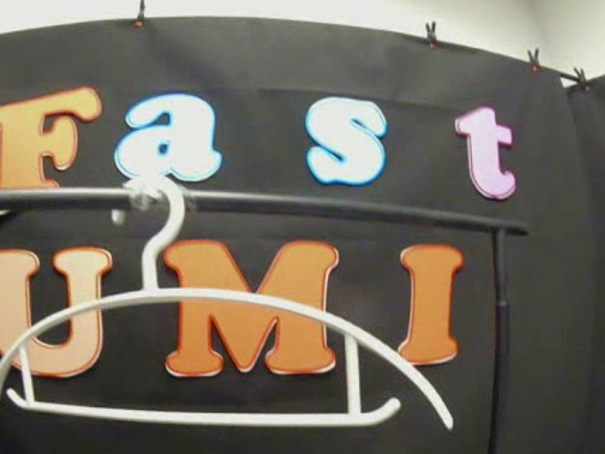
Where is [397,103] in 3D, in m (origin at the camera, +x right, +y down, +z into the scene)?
(0.250, -0.374, 1.137)

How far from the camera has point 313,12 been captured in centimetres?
127.0

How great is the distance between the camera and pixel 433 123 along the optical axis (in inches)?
45.09

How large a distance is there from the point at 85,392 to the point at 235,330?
360 millimetres

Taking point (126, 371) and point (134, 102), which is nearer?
point (126, 371)

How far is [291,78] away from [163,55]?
0.334 m

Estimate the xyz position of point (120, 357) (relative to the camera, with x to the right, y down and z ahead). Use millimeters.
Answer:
(-377, 295, 842)

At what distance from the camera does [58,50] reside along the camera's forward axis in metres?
0.998

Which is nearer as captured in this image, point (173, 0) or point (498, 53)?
point (173, 0)

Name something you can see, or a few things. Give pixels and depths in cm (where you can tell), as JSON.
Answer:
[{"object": "clothes rail", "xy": [102, 201], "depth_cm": 30.8}, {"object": "bare white hanger", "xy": [214, 357]}]

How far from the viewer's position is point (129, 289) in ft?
2.919

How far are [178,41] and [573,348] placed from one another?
4.691ft

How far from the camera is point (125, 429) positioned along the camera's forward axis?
800 millimetres

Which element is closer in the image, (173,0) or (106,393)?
(106,393)

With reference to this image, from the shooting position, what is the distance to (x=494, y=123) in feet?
3.925

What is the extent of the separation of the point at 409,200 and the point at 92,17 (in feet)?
3.444

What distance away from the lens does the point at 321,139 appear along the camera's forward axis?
105.5cm

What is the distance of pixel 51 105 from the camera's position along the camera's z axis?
956 mm
